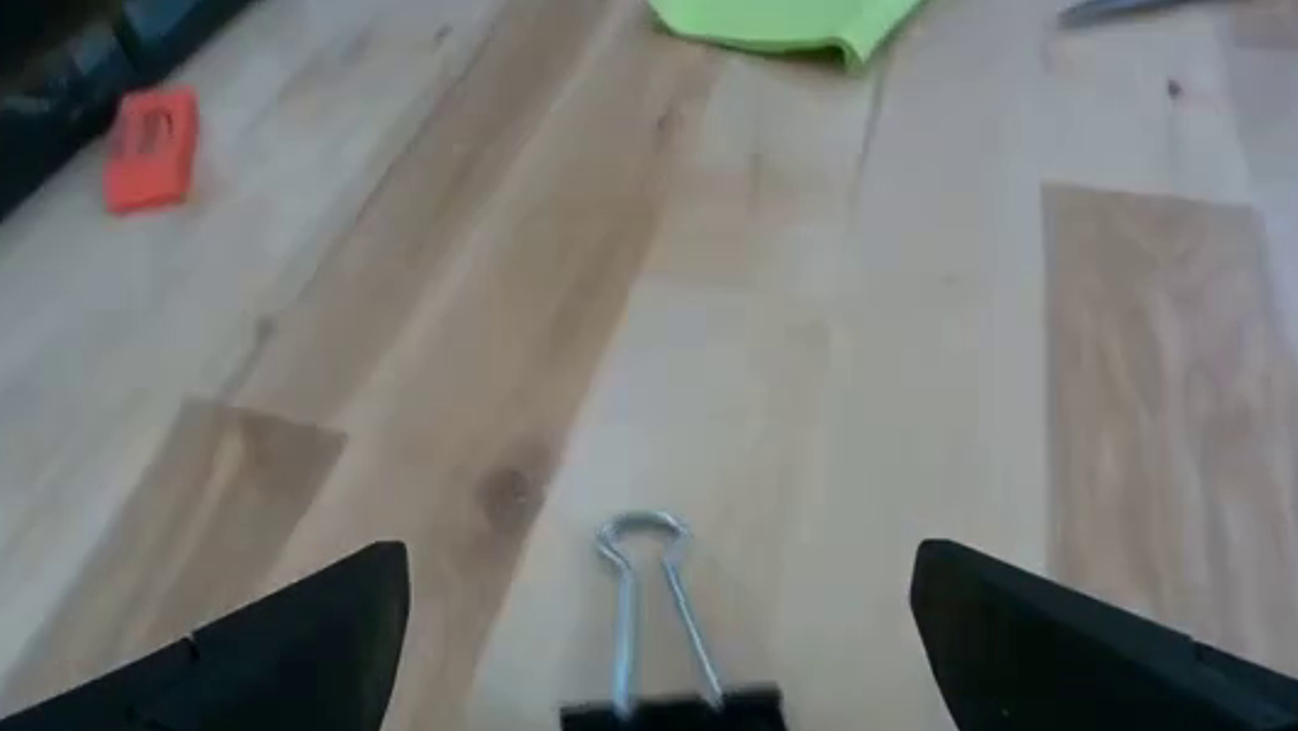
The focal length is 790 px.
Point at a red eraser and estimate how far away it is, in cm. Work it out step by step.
Position in the image: (147, 169)
Opposite edges: (113, 144), (192, 155)
Apparent span = √((192 - 113)² + (155 - 144)²) = 80 px
Physical span ≈ 2.3 cm
Distance = focal length × physical span / apparent span = 790 × 2.3 / 80 = 22.7 cm
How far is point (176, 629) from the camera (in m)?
0.137
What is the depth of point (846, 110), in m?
0.218
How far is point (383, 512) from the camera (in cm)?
14.9
